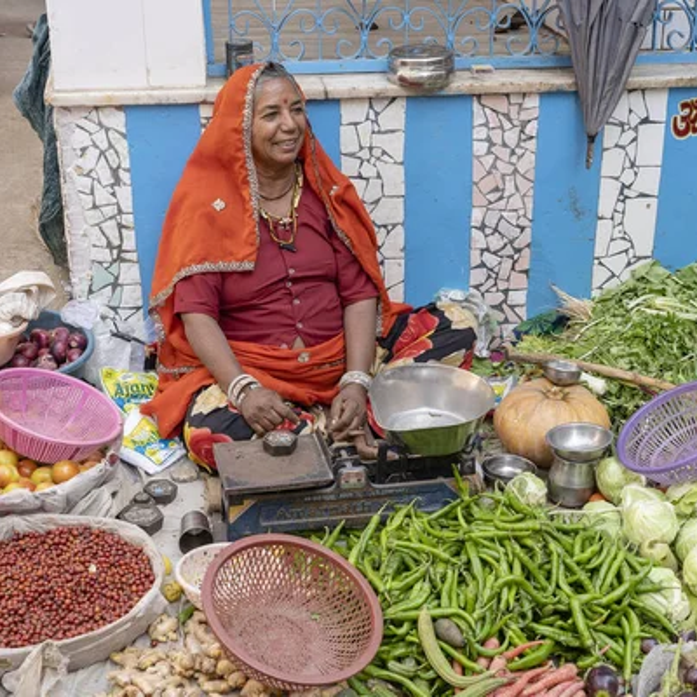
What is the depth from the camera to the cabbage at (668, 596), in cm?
344.9
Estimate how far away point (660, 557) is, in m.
3.584
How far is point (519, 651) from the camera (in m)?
3.207
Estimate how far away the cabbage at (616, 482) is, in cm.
396.7
